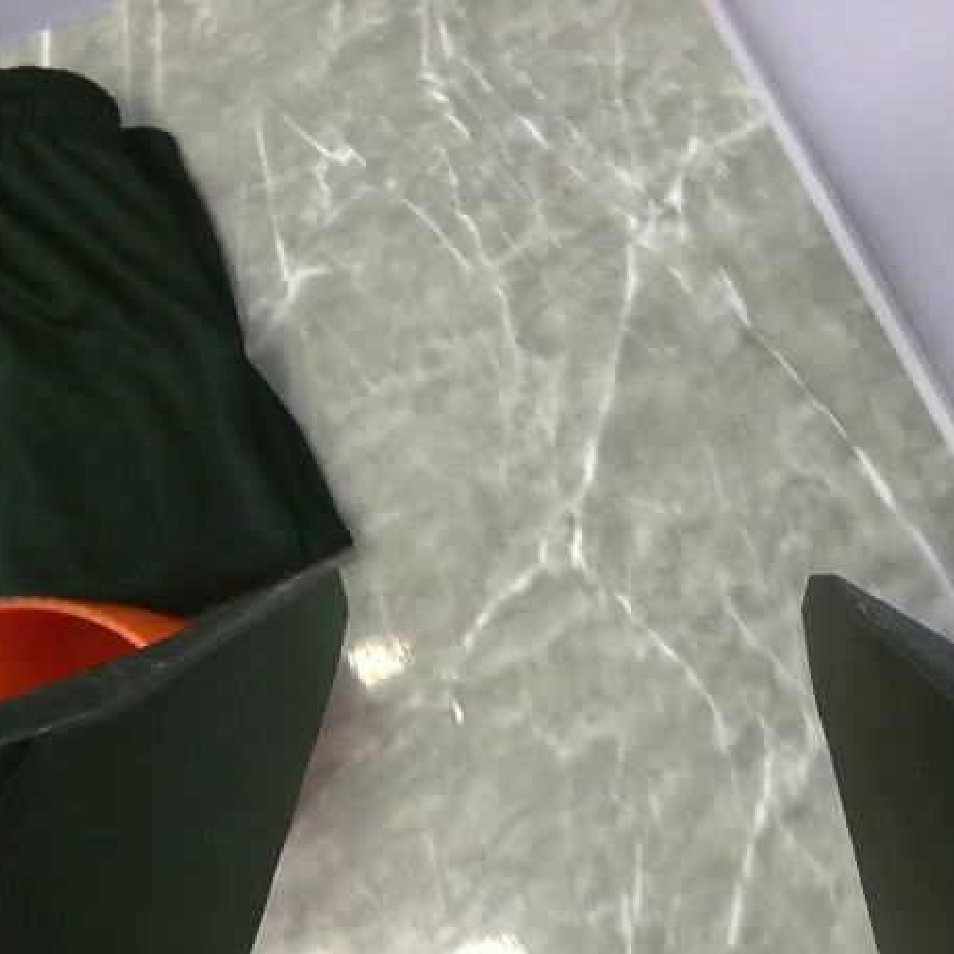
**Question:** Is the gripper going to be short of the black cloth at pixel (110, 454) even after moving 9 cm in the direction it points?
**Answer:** yep

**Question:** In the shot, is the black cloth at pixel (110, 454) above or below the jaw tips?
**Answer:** above

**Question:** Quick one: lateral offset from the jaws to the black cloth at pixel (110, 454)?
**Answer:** 21.8 cm to the left

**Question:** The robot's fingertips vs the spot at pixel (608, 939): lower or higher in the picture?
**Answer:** higher

